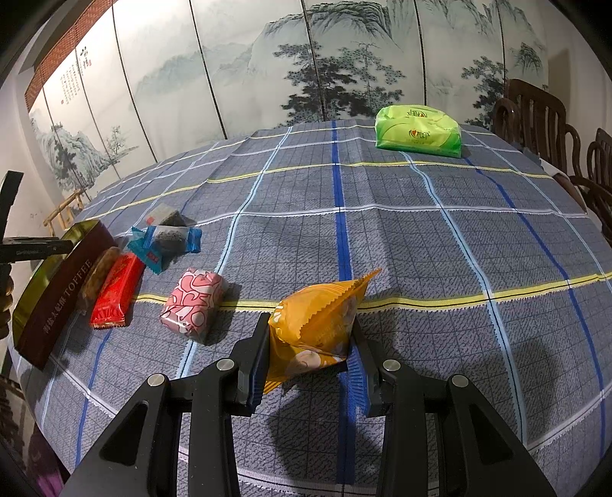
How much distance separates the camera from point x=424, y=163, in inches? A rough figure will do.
11 inches
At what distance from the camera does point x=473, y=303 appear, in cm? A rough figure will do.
13 centimetres
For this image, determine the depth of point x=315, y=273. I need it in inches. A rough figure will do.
7 inches
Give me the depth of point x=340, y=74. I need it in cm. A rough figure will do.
76 centimetres
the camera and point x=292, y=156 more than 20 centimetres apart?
yes
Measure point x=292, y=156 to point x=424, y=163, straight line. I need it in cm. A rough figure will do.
20 centimetres
